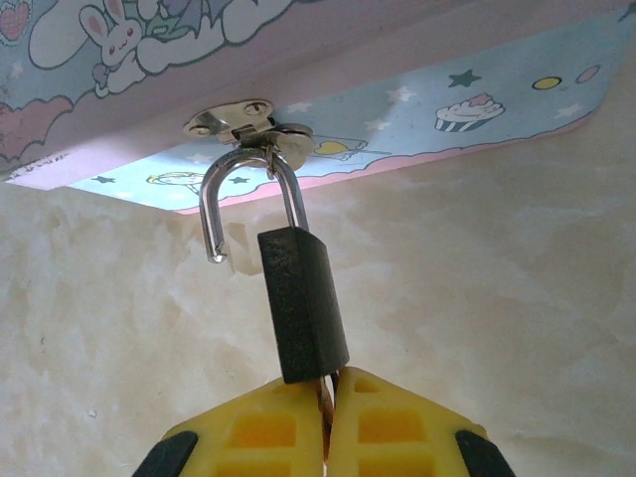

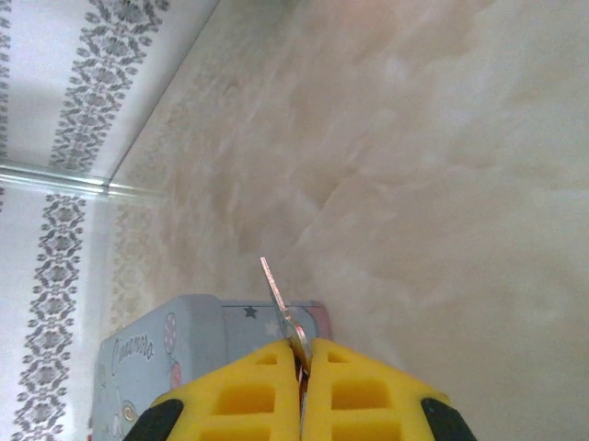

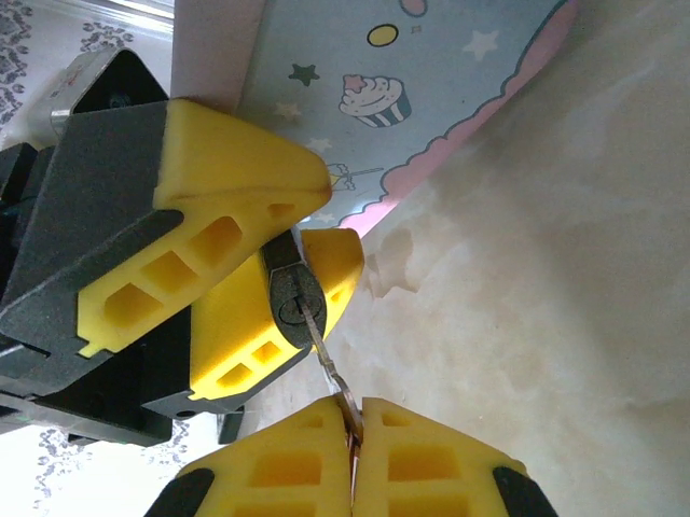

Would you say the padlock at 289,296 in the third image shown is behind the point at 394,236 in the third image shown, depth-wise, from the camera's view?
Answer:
no
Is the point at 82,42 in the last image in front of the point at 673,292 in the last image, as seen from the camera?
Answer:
no
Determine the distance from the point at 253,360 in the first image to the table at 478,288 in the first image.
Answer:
approx. 0.088 metres
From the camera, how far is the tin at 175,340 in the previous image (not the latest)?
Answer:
approx. 0.148 metres
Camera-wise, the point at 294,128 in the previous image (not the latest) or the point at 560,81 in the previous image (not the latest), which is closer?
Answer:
the point at 560,81 in the previous image (not the latest)
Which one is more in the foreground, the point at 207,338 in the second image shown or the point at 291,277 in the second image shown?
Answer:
the point at 207,338 in the second image shown
